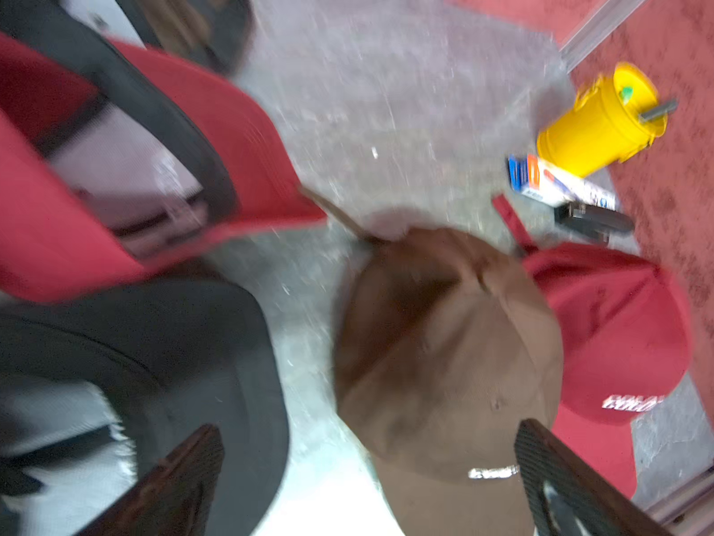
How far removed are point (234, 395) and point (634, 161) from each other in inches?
28.14

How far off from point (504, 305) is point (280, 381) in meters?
0.18

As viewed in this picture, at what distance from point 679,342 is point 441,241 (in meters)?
0.23

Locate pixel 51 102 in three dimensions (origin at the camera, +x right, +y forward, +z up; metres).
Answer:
(-0.212, 0.217, 0.108)

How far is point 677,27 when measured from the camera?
0.46 meters

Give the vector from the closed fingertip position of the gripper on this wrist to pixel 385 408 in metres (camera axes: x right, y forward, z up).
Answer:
(0.016, 0.114, -0.042)

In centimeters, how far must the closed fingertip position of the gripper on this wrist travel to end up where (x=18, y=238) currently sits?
13.3

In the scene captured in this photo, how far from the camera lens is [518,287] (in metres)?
0.21

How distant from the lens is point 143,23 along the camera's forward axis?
0.940ft

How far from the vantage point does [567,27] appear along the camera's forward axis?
561mm

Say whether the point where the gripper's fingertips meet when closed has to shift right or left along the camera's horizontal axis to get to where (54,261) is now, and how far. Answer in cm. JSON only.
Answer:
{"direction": "left", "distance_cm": 11.4}

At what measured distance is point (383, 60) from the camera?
397 mm

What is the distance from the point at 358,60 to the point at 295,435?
1.311ft

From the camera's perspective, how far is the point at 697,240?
451 mm

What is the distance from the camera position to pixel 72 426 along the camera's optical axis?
199mm

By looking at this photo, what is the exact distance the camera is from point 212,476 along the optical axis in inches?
3.62

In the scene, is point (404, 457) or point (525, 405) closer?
point (525, 405)

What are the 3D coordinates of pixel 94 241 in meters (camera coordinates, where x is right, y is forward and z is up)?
(-0.096, 0.115, 0.009)

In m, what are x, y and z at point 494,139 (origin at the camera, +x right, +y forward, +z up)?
(0.201, 0.429, 0.175)

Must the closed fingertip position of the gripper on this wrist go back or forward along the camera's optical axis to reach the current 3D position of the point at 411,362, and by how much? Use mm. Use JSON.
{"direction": "forward", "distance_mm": 104}

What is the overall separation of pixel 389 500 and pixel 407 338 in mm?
137

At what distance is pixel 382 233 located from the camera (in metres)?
0.32

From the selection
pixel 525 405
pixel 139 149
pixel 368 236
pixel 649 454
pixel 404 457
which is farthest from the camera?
pixel 649 454

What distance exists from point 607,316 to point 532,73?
44.6 cm

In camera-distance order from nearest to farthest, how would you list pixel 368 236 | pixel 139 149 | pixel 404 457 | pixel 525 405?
pixel 525 405
pixel 404 457
pixel 139 149
pixel 368 236

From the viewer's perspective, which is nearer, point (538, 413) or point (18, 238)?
point (18, 238)
